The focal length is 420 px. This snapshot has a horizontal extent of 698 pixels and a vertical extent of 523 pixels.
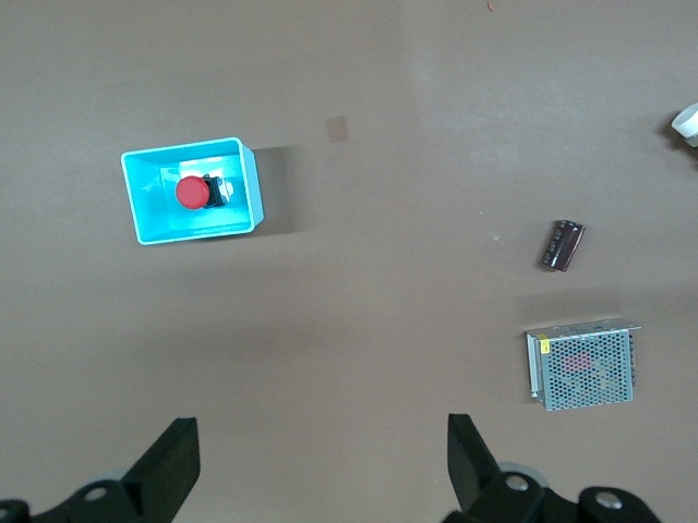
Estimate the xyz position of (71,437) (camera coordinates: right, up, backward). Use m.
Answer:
(-0.428, -0.261, -0.638)

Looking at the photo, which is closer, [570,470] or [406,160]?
[406,160]

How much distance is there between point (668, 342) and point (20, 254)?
0.900m

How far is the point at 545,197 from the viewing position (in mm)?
537

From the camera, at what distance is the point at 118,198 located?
22.38 inches

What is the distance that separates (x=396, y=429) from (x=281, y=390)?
174 mm

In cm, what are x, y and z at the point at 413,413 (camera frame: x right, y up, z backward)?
(8.8, -21.0, -60.1)

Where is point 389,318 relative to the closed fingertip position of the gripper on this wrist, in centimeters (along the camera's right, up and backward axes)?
(6.1, -0.9, -41.3)

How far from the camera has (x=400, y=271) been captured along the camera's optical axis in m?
0.565

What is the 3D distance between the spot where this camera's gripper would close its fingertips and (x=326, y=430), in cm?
48.3

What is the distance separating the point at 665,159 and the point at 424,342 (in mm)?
380

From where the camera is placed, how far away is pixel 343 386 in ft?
1.965

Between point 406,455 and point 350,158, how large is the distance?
0.429 metres

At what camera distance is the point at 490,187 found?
0.539 metres

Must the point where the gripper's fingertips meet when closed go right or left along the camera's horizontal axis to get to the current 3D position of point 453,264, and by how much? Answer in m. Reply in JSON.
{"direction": "right", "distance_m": 0.144}

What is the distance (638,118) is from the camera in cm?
51.4

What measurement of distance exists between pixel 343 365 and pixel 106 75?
0.494 m

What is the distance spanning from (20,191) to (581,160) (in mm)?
745

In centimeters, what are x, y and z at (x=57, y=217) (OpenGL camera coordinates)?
(-40.7, 6.8, -57.8)

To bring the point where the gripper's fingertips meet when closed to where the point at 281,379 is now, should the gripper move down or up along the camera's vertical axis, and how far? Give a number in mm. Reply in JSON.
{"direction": "down", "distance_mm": 100}

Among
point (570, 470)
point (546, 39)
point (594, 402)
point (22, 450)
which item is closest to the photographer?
point (546, 39)

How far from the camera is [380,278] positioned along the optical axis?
22.37 inches

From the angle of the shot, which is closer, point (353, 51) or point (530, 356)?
point (353, 51)

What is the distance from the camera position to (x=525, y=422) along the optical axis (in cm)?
59.4

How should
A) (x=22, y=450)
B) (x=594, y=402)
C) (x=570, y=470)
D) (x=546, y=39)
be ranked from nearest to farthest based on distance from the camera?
(x=546, y=39) < (x=594, y=402) < (x=570, y=470) < (x=22, y=450)

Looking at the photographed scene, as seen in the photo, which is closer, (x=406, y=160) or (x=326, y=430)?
(x=406, y=160)

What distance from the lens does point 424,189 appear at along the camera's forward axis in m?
0.544
